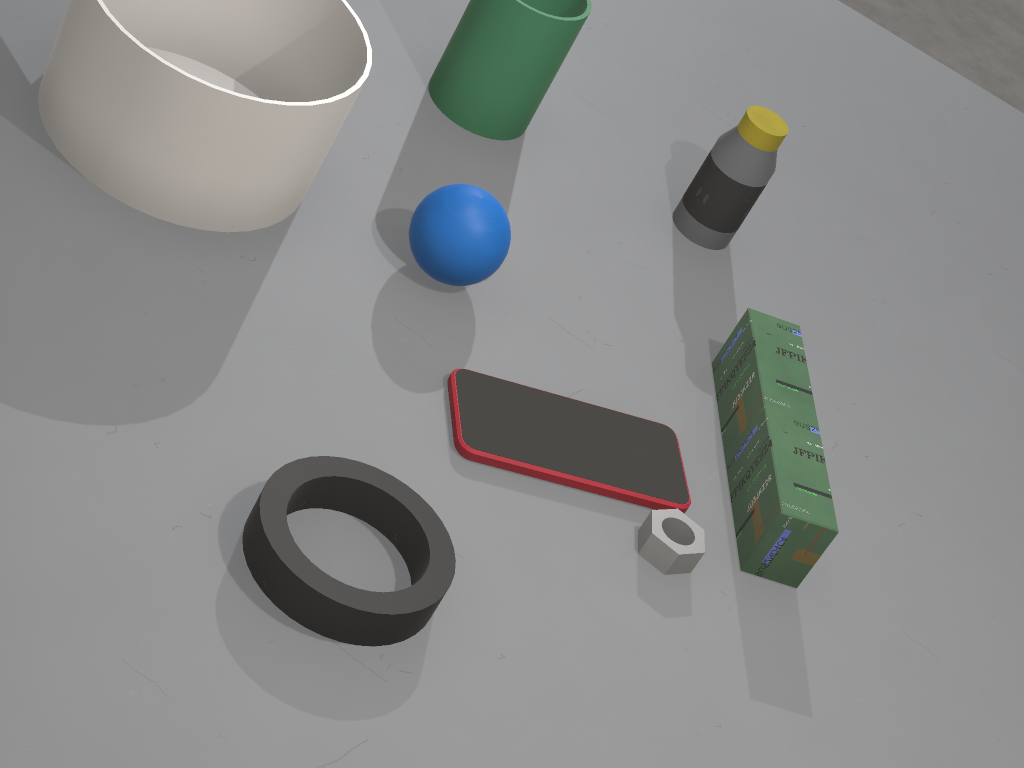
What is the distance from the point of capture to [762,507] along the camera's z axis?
4.260ft

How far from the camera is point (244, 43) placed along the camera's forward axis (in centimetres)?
141.7

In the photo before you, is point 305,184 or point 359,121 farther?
point 359,121

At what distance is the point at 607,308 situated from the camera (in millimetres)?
1433

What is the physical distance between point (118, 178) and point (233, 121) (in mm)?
79

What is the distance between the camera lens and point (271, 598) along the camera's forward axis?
1.126m

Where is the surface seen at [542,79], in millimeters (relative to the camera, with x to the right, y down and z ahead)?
(19, -194, 1497)

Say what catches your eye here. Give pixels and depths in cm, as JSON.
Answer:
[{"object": "phone", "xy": [566, 441], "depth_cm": 130.4}, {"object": "box", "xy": [773, 450], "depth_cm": 131.1}]

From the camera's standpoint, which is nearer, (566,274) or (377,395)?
(377,395)

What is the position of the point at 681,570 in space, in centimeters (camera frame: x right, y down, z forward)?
(9.2, 10.1, 127.4)

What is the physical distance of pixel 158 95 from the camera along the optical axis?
1.257 m

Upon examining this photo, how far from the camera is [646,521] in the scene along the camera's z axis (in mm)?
1279

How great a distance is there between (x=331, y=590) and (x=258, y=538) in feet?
0.150

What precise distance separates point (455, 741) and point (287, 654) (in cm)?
9.0

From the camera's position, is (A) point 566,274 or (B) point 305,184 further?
(A) point 566,274

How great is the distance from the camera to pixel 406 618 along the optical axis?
3.702 ft

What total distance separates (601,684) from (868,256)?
534 mm

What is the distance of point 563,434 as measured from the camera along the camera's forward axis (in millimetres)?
1308
